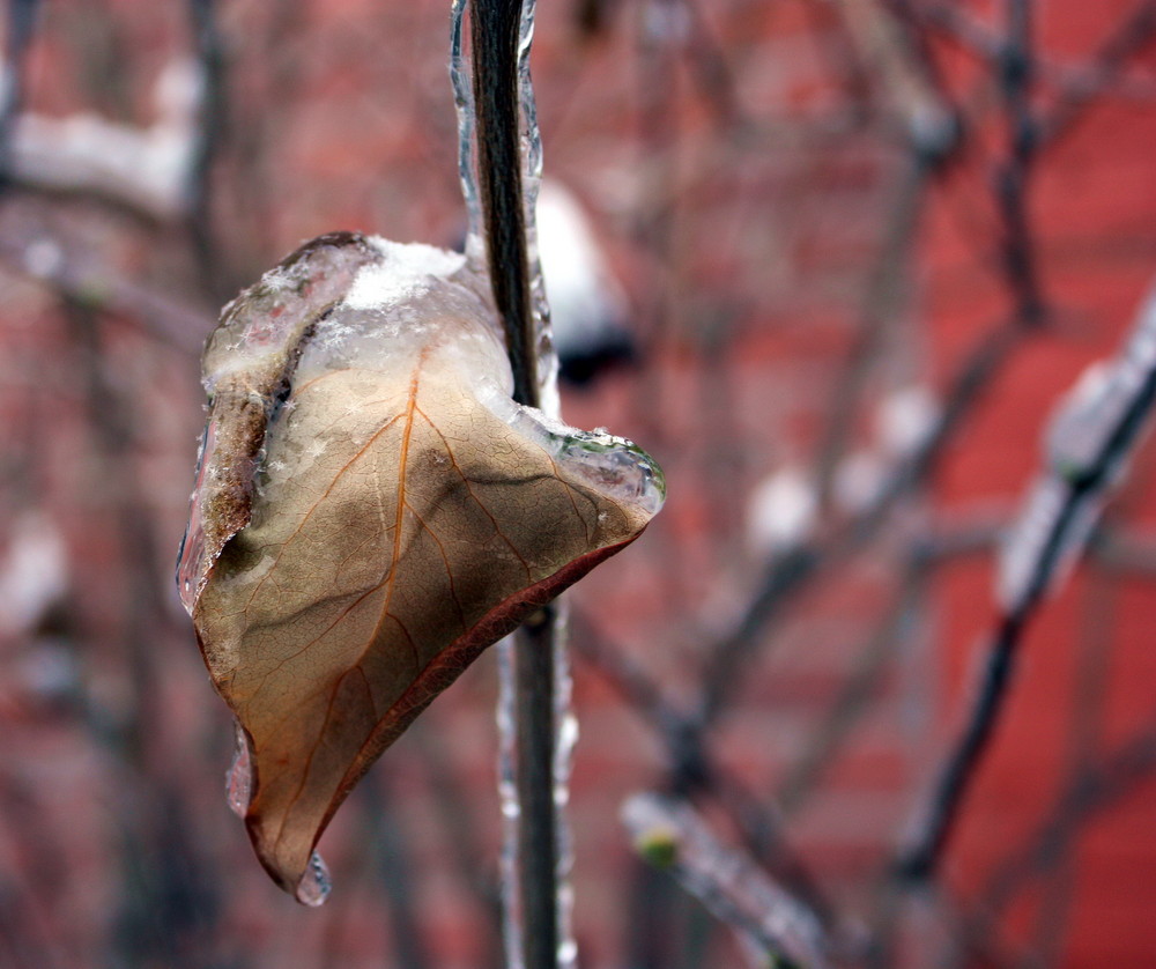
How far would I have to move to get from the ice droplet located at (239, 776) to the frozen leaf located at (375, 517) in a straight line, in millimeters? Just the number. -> 26
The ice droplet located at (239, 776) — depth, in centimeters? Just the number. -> 14.6
